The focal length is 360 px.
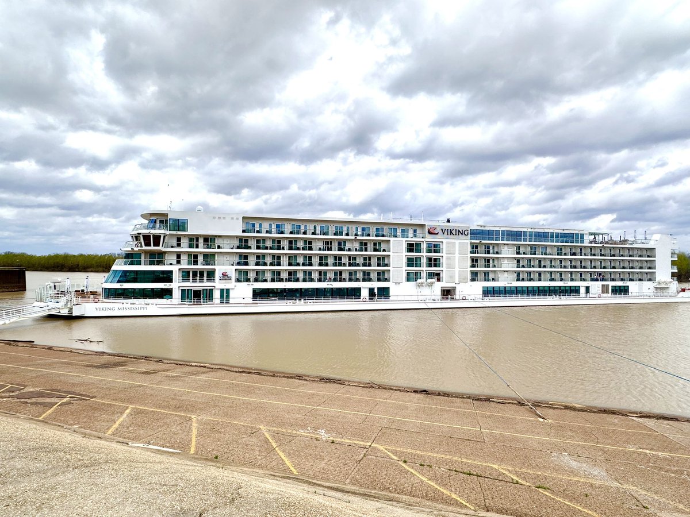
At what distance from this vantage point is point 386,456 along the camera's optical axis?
8.27 metres

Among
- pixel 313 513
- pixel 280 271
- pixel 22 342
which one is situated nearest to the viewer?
pixel 313 513

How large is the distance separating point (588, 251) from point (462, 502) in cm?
5308

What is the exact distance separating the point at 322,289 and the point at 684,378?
95.7 ft

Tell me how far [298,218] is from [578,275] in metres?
38.9

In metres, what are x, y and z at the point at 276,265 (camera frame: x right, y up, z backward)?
(-7.31, -0.77, -37.84)

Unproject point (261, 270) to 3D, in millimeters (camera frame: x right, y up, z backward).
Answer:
(-8847, -1307, -37594)

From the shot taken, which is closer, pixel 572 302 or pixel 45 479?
pixel 45 479

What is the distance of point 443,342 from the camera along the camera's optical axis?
76.5ft

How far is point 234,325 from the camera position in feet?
93.4

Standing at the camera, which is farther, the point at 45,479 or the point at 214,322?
the point at 214,322

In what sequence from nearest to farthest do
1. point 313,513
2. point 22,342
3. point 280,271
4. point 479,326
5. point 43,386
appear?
point 313,513
point 43,386
point 22,342
point 479,326
point 280,271

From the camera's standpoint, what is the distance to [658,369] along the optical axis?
17.9m

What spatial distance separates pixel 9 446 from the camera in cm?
667

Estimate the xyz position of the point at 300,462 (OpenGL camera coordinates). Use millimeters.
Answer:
(-972, -4461, -7758)

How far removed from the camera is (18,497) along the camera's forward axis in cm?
495

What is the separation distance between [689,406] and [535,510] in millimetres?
11869

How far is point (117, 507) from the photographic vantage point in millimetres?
4809

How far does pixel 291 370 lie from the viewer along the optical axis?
17.1 metres

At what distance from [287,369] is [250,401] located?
543 centimetres

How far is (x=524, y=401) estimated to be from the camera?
13305 millimetres

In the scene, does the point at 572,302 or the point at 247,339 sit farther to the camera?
the point at 572,302

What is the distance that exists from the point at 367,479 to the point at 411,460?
1.44 meters
